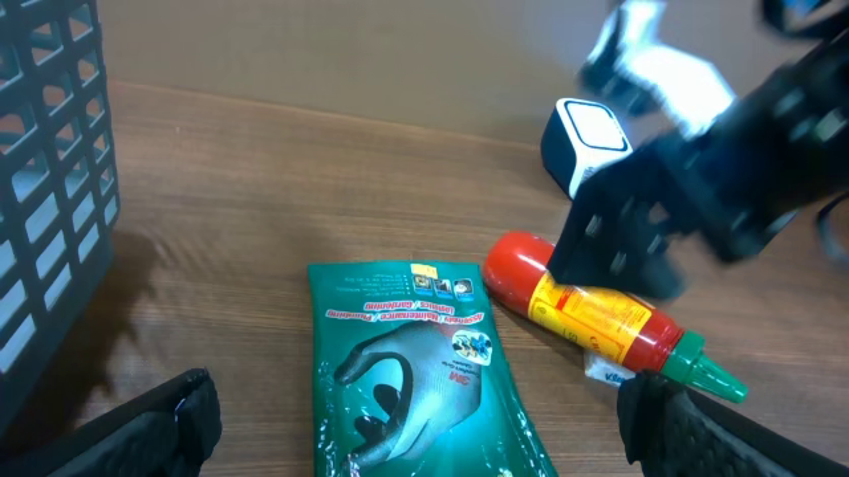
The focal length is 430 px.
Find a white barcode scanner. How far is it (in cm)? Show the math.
Position in the image: (585, 145)
Edges: (545, 166), (611, 113)
Apparent span = √((611 - 545)² + (166 - 113)²) = 85 px
Real span ≈ 10.7 cm
Distance from the camera = focal length · real span / apparent span = 430 · 10.7 / 85 = 54.1 cm
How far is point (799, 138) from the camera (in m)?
0.172
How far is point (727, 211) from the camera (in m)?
0.190
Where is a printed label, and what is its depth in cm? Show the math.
Position in the image: (593, 316)
Edges: (538, 287), (635, 336)
Apparent span = √((635 - 538)² + (336 - 287)²) = 109 px
Real span ≈ 7.1 cm
Distance from the camera = focal length · real span / apparent span = 430 · 7.1 / 109 = 28.0 cm
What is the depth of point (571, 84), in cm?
59.6
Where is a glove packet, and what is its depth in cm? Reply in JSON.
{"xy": [419, 415], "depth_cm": 24.4}
